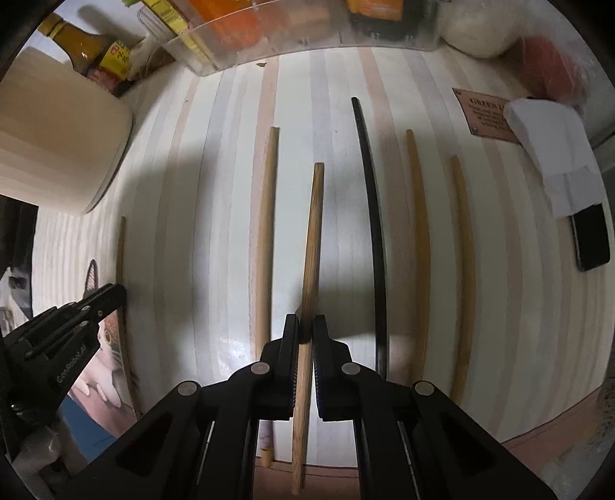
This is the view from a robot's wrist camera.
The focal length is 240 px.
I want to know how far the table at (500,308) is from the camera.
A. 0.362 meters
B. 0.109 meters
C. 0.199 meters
B
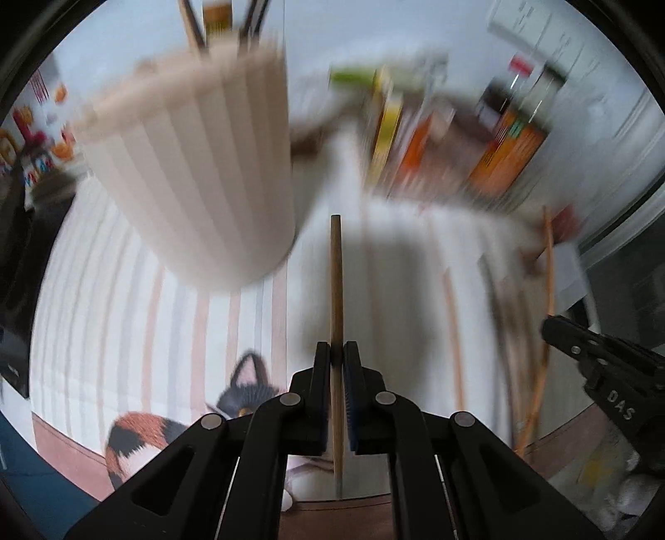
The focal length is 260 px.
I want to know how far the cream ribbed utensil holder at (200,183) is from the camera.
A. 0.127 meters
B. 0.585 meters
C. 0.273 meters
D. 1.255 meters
A
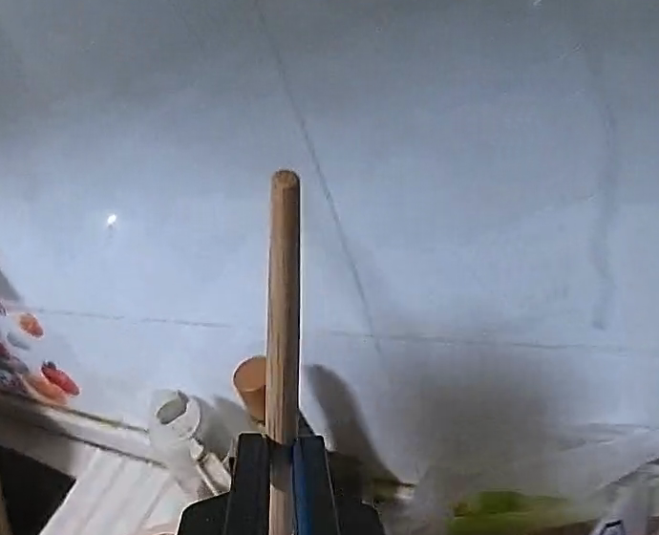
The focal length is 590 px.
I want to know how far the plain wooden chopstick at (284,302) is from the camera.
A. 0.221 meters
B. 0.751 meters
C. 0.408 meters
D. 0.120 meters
D
